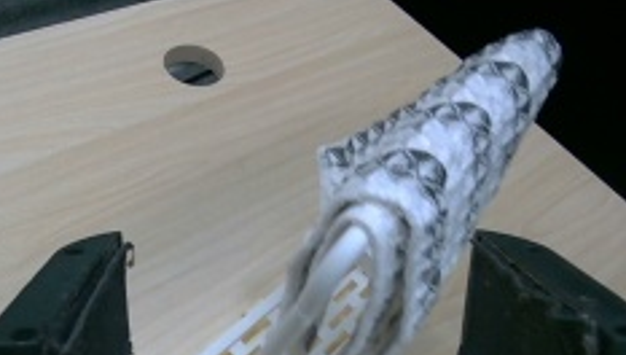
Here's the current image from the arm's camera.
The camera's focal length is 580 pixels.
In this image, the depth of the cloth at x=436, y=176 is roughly 17.0 cm.
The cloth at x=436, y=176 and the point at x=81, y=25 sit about 38.3 cm from each other.
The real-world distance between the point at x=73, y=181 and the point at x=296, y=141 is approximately 16.8 cm.
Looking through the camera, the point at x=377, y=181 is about 16.4 cm away.
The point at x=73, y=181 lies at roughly 36.2 cm from the camera.
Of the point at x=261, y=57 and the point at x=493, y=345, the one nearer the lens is the point at x=493, y=345.
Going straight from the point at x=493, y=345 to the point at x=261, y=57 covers 43.5 cm.
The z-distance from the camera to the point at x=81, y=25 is 45.9 cm.
